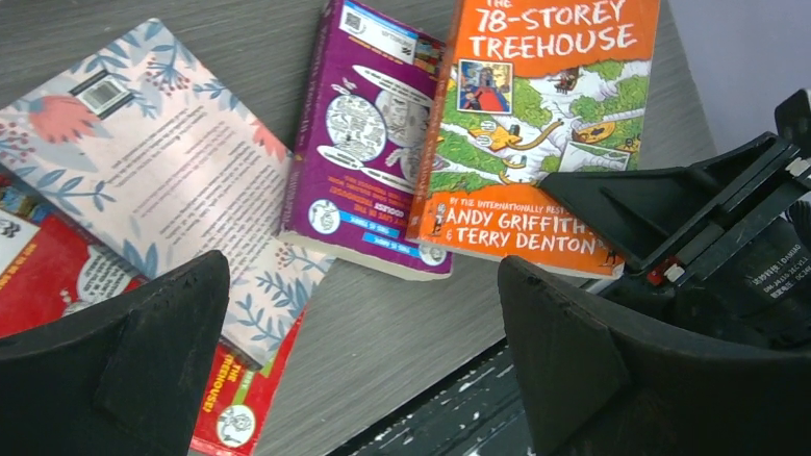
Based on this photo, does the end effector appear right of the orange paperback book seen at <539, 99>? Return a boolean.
False
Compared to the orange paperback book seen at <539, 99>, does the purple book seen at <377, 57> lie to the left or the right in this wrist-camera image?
Left
